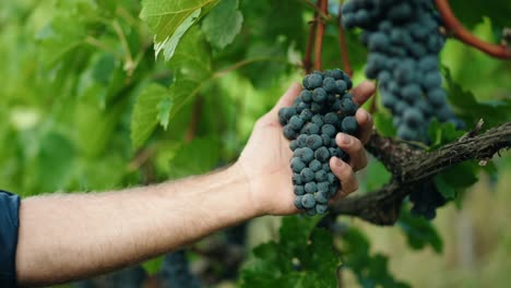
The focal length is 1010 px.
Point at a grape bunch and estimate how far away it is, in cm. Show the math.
Position in the image: (318, 136)
Edge pixels: (307, 214), (328, 70)
Size in pixels = √((328 - 307)² + (214 - 70)²) = 146 px
True size ≈ 14.5 cm
Depth = focal length · true size / size in pixels = 1010 · 14.5 / 146 = 100.3 cm
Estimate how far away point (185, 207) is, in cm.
112.2
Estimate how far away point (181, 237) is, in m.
1.115
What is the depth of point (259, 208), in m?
1.080
